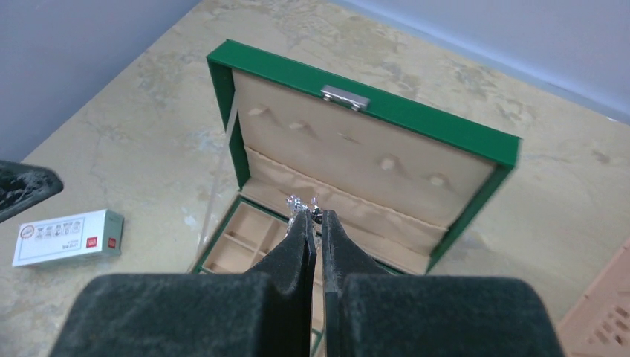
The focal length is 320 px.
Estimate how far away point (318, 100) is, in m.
0.248
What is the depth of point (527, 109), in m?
0.461
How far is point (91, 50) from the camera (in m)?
0.513
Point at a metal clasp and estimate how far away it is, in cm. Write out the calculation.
Position in the image: (335, 94)
Edge pixels: (320, 90), (366, 106)
Size in pixels = √((366 − 320)² + (106 − 90)²) = 49 px
Actual size ≈ 3.3 cm
Depth = focal length × actual size ÷ size in pixels = 320 × 3.3 ÷ 49 = 21.6 cm
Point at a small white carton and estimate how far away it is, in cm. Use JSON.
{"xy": [82, 236], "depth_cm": 39.1}
